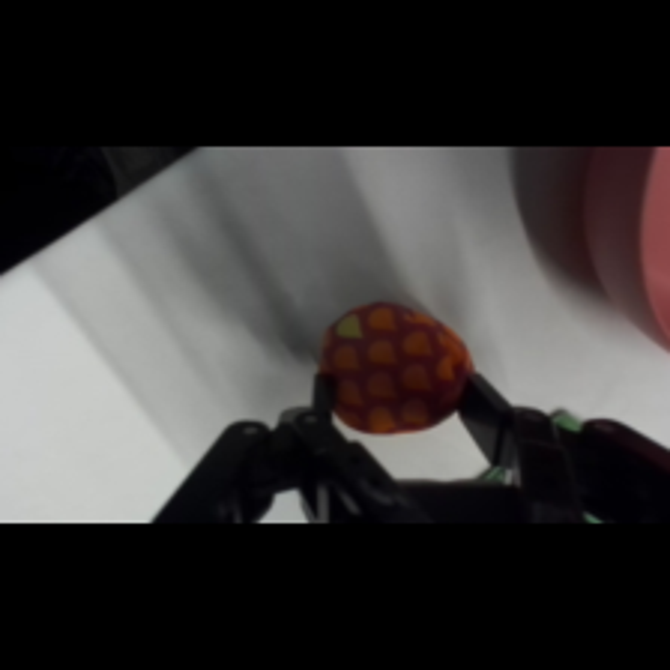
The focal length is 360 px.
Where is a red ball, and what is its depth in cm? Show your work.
Pixel: (393, 369)
Edge pixels: (321, 367), (471, 367)
Apparent span = 471 − 321 = 150 px
Physical span ≈ 6.1 cm
Depth = focal length × physical span / apparent span = 360 × 6.1 / 150 = 14.6 cm
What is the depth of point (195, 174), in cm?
16.0
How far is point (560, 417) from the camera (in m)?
0.206
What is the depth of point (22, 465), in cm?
20.4
